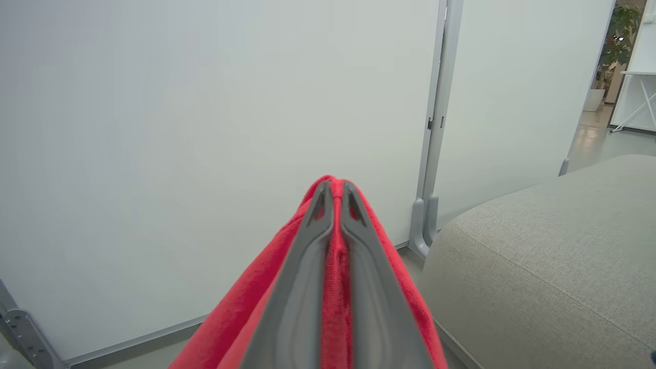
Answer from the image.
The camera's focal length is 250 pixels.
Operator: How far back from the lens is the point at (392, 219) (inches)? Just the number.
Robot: 30.9
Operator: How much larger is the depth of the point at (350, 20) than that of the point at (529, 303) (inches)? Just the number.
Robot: 5.7
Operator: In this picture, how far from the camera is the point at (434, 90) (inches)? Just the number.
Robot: 27.2
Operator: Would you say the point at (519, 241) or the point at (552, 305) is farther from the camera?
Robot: point at (519, 241)
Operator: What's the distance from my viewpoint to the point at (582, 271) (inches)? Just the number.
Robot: 13.9
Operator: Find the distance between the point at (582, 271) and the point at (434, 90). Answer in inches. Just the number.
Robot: 20.3
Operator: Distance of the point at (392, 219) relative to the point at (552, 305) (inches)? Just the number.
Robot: 18.1
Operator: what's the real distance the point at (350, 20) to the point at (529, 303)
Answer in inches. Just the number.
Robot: 23.3
